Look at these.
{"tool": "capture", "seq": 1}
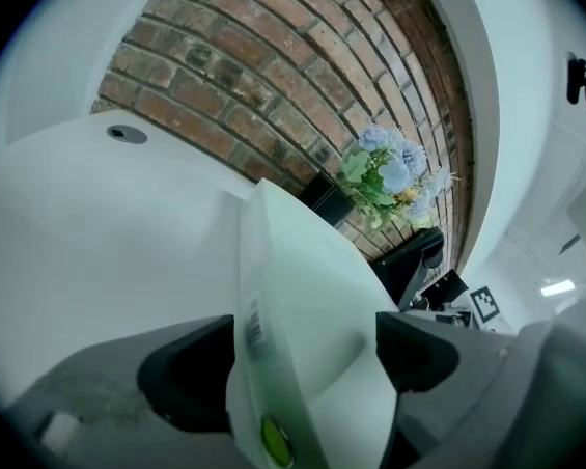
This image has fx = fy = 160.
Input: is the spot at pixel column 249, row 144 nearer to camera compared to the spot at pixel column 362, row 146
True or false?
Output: false
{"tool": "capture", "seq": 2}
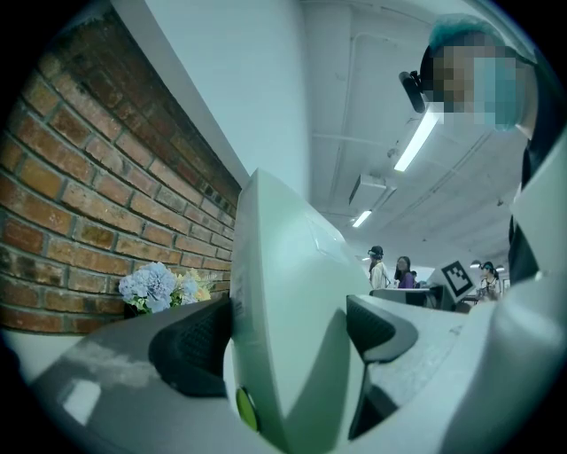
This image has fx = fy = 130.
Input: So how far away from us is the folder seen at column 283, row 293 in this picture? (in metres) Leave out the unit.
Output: 0.082
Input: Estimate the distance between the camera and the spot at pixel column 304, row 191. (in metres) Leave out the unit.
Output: 2.015
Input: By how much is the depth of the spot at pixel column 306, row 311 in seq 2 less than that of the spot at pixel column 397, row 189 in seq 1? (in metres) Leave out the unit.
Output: 0.118
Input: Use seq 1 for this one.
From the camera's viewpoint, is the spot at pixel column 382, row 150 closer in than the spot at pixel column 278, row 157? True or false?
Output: true
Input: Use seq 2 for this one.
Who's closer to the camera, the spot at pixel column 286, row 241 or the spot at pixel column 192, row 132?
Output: spot at pixel column 286, row 241
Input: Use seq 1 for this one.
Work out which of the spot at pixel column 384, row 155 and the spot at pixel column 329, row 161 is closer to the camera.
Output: spot at pixel column 384, row 155
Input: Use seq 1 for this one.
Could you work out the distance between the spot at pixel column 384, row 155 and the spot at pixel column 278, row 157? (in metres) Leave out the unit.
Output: 0.216
